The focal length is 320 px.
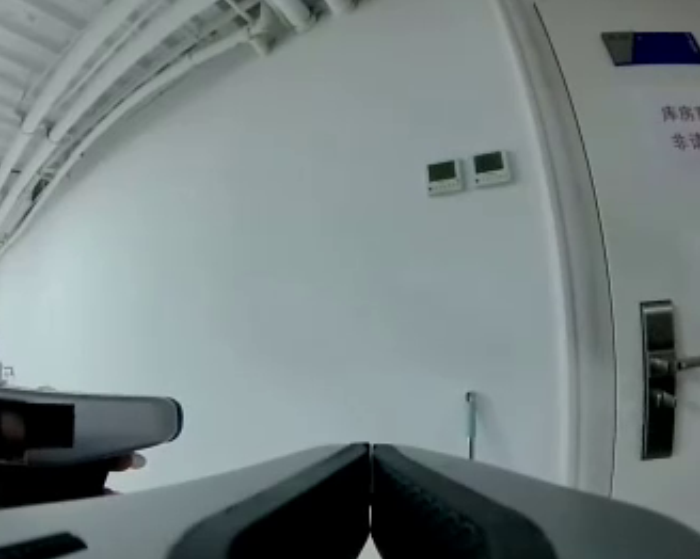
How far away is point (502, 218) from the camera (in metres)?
0.68

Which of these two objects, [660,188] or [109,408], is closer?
[109,408]

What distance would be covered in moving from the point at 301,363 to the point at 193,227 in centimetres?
68.4

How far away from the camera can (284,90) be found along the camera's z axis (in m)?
1.03

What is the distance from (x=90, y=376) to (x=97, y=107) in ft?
5.15

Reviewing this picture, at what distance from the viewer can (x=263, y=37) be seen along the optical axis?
1.05 m

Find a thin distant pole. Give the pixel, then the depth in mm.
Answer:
(470, 421), 655 mm

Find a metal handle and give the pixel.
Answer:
(671, 378)

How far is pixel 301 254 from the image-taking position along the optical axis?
2.990 feet

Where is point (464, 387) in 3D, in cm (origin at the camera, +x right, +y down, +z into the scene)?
(25.6, 24.5, 67.9)

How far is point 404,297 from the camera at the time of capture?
2.512ft

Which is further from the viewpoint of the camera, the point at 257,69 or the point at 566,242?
the point at 257,69

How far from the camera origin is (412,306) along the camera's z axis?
755 millimetres

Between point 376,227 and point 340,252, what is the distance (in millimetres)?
120

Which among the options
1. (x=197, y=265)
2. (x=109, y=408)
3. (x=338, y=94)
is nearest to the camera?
(x=109, y=408)

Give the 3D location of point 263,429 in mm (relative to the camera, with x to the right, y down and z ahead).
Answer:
(-264, 452, 912)

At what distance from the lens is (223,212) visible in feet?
3.55

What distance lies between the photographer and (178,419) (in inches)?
5.58

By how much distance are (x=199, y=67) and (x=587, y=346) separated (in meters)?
1.83
